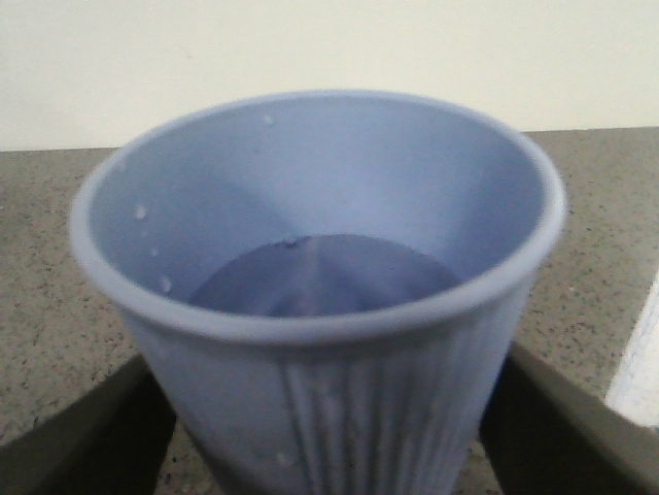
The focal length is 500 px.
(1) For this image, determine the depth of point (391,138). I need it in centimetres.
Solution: 10.5 cm
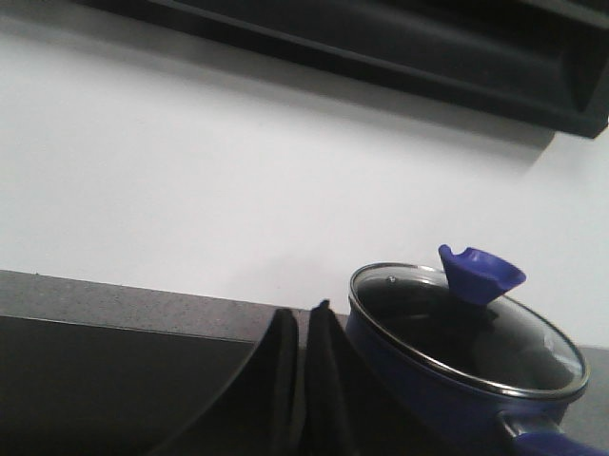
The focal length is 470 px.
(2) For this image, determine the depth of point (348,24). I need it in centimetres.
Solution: 46.4 cm
